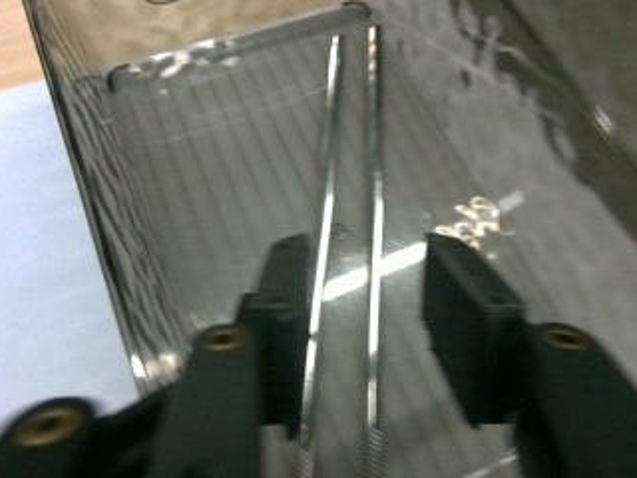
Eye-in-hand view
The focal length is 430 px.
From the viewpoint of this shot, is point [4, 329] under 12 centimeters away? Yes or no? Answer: no
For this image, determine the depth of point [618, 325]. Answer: around 15.6 centimeters
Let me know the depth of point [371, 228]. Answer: around 19.7 centimeters
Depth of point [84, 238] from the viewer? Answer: around 19.1 centimeters
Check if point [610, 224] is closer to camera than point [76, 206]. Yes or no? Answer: yes
